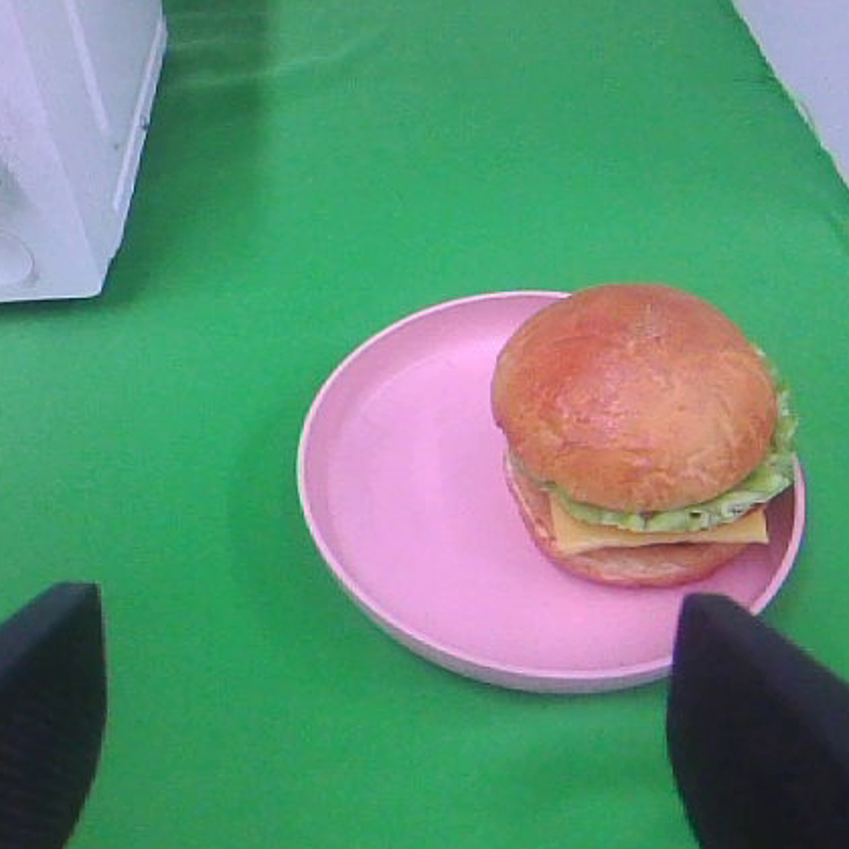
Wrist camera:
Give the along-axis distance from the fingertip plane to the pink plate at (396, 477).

It's 0.304 meters.

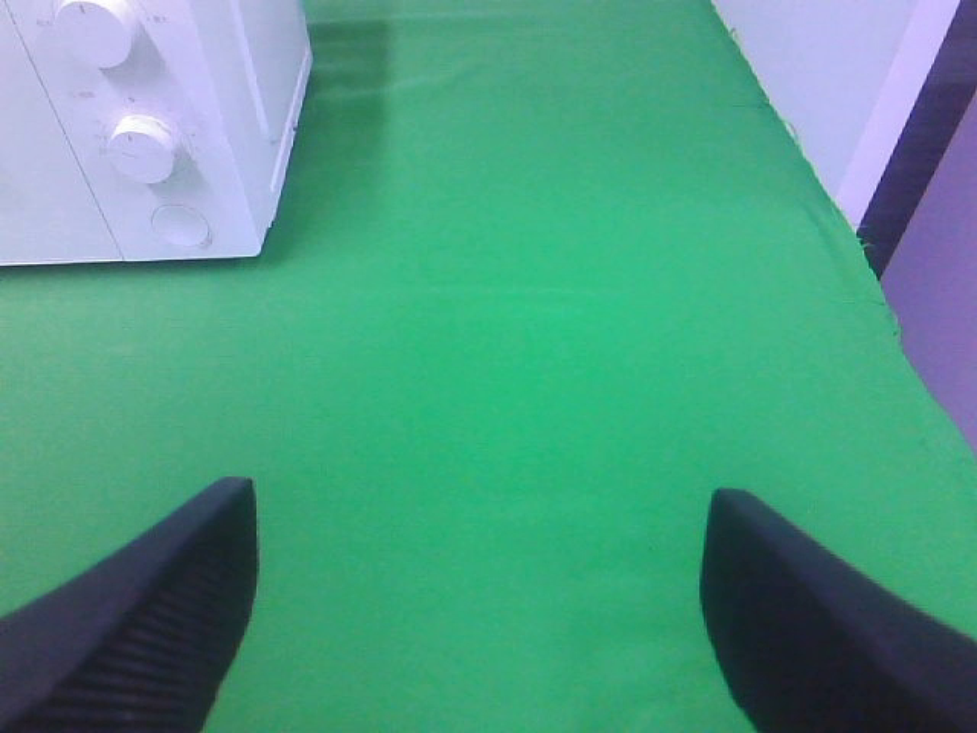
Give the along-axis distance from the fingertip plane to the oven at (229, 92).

It's 0.391 meters.

